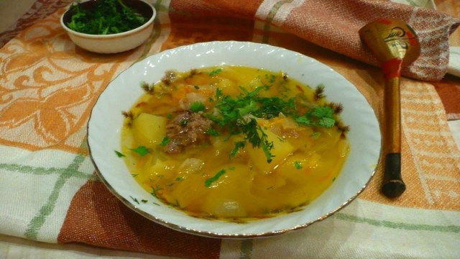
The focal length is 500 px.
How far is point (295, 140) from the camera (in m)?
0.36
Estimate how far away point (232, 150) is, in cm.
35.1
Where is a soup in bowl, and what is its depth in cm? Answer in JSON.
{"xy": [233, 139], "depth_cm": 35.5}
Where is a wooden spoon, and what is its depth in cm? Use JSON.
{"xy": [392, 62], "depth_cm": 45.0}
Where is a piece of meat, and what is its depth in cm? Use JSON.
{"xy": [186, 131], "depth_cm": 36.3}
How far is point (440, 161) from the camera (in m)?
0.38
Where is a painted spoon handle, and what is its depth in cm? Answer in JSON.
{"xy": [393, 131], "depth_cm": 38.2}
